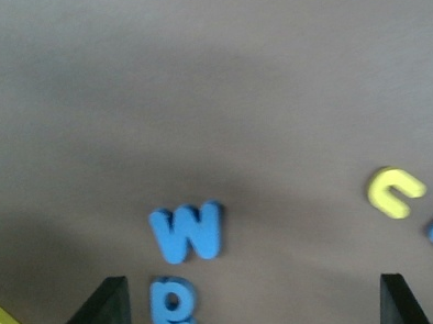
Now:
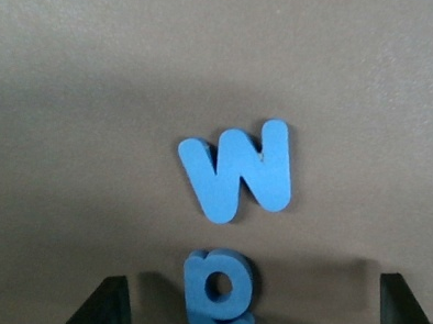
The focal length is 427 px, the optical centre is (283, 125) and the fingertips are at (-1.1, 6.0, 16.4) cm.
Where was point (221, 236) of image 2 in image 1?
[174, 271]
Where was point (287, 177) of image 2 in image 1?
[216, 238]
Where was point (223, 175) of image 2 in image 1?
[176, 235]
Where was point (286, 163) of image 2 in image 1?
[215, 229]
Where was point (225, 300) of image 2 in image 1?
[176, 309]
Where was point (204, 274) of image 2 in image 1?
[163, 293]
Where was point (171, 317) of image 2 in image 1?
[144, 316]
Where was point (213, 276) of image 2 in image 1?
[169, 295]
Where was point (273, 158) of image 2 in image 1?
[207, 227]
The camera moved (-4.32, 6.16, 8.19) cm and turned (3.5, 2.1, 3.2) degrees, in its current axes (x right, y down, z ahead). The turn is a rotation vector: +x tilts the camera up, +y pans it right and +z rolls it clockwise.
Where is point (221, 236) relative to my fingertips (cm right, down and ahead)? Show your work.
In image 1: (174, 271)
Lens distortion: small
Without the rotation = (174, 271) rotated by (-3.5, -2.1, -3.2) degrees = (164, 309)
Disparity in y = 309 − 236 = 73 px
Pixels from centre = 309 − 125 = 184 px
Depth = (focal length × move down − pixels from centre × move ahead) ÷ disparity = (427 × 6.16 − 184 × 8.19) ÷ 73 = (2630.32 − 1506.96) ÷ 73 = 1123.36 ÷ 73 = 15.4 cm
Right of the camera = (x − centre x) × depth ÷ focal length = (221 − 283) × 15.4 ÷ 427 = -2.2 cm
Down from the camera = (y − centre y) × depth ÷ focal length = (236 − 125) × 15.4 ÷ 427 = 4.0 cm
Offset = (right, down, depth) − fingertips = (-2.2, 4.0, 15.4) − (-1.1, 6.0, 16.4) = (-1.1, -2.0, -1.0) cm
Between the fingers? no
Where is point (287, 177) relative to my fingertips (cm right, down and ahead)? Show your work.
In image 1: (216, 238)
Lens distortion: small
Without the rotation = (216, 238) rotated by (-3.5, -2.1, -3.2) degrees = (206, 271)
Disparity in y = 271 − 177 = 94 px
Pixels from centre = 271 − 125 = 146 px
Depth = (focal length × move down − pixels from centre × move ahead) ÷ disparity = (427 × 6.16 − 146 × 8.19) ÷ 94 = (2630.32 − 1195.74) ÷ 94 = 1434.58 ÷ 94 = 15.3 cm
Right of the camera = (x − centre x) × depth ÷ focal length = (287 − 283) × 15.3 ÷ 427 = 0.1 cm
Down from the camera = (y − centre y) × depth ÷ focal length = (177 − 125) × 15.3 ÷ 427 = 1.9 cm
Offset = (right, down, depth) − fingertips = (0.1, 1.9, 15.3) − (-1.1, 6.0, 16.4) = (1.2, -4.1, -1.1) cm
Between the fingers? no
